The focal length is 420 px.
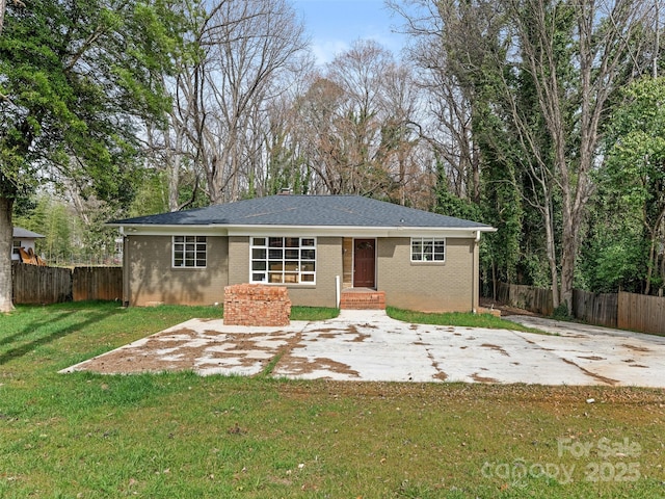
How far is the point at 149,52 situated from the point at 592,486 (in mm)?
13374

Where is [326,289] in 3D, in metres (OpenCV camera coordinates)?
(-0.19, 1.32, 13.98)

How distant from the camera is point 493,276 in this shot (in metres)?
22.4

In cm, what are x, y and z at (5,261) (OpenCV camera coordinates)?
(-955, 35, 1238)

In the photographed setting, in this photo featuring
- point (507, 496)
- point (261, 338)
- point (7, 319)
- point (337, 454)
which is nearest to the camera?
point (507, 496)

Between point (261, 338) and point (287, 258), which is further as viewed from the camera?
point (287, 258)

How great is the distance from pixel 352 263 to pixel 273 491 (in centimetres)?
1184

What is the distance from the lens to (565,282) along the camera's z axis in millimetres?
16078

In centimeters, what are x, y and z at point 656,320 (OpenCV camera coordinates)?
(902, 198, 1181)

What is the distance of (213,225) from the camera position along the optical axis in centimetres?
1355

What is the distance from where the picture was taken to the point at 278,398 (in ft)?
16.4

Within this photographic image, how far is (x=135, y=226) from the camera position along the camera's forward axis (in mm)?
13805

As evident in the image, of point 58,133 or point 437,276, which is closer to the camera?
point 58,133

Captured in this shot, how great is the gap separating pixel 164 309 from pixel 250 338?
564 centimetres

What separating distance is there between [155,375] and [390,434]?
135 inches

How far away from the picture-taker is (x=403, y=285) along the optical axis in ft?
46.1

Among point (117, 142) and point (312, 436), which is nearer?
point (312, 436)

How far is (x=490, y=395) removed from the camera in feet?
17.1

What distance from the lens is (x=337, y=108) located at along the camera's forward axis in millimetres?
28344

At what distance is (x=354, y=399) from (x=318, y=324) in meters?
5.67

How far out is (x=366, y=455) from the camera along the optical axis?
3582 mm

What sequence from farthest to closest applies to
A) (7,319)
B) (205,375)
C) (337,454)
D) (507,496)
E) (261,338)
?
(7,319), (261,338), (205,375), (337,454), (507,496)

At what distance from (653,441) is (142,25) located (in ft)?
44.4
